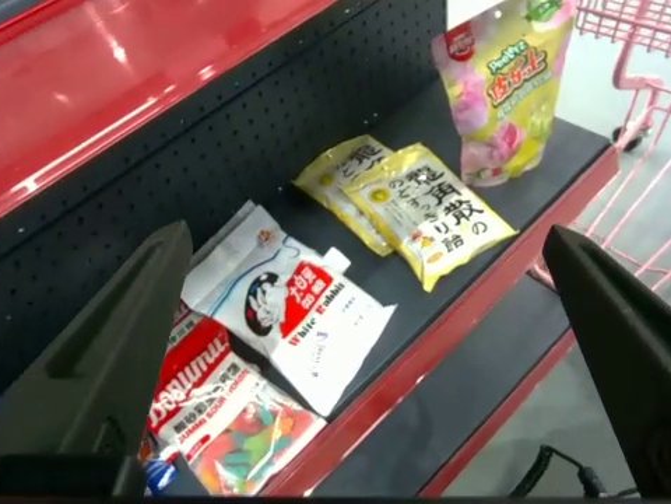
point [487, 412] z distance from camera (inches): 32
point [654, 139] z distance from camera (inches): 46
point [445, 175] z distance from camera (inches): 23
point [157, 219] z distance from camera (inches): 22
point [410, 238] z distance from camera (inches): 21
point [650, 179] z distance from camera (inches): 45
